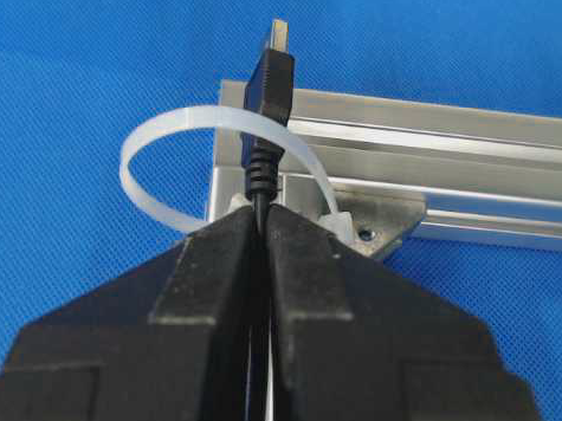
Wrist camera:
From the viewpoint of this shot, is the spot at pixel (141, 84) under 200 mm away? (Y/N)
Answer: N
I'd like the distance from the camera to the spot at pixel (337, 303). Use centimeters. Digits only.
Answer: 9.0
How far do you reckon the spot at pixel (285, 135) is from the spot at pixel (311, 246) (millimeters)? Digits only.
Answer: 50
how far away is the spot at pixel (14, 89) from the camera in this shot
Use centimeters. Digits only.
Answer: 23.6
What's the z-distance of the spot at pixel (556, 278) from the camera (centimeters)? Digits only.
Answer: 23.3
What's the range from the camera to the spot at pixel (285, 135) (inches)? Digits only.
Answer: 6.4
